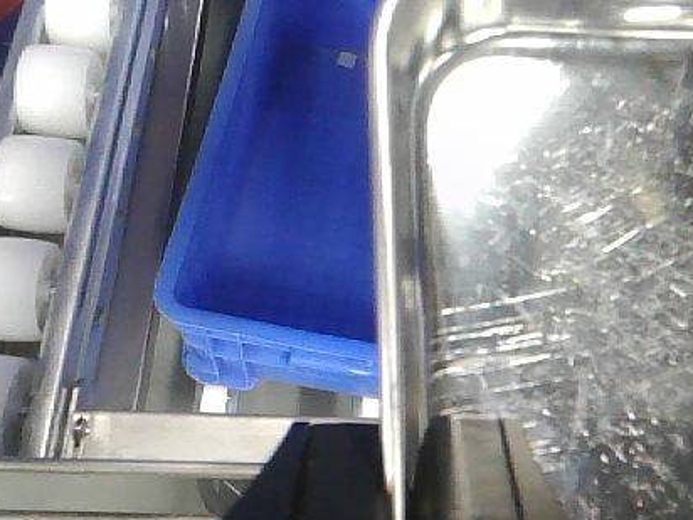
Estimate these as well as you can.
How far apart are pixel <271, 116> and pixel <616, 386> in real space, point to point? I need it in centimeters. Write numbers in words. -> seventy-three centimetres
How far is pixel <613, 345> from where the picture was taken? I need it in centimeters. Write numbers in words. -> fifteen centimetres
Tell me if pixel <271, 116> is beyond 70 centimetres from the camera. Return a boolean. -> true
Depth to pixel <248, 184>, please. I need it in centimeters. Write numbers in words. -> eighty-two centimetres
